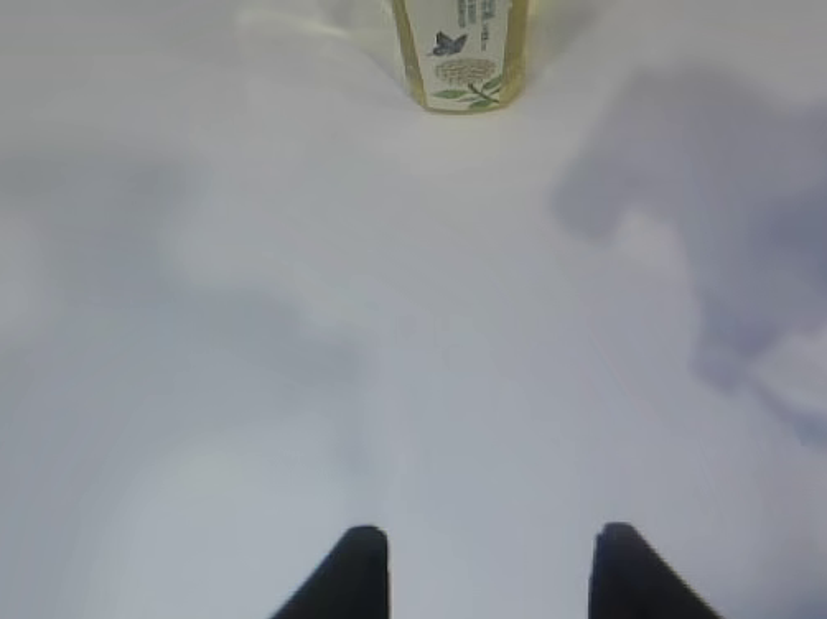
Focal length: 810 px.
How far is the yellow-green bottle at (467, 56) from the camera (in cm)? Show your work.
Physical size ≈ 5.8 cm
Edge pixels: (404, 56), (524, 56)
Size in pixels = 524 - 404 = 120 px
Depth = focal length · physical size / size in pixels = 810 · 5.8 / 120 = 39.1 cm
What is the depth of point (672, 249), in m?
0.417
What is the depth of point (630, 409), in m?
0.406
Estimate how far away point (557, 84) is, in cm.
43.1
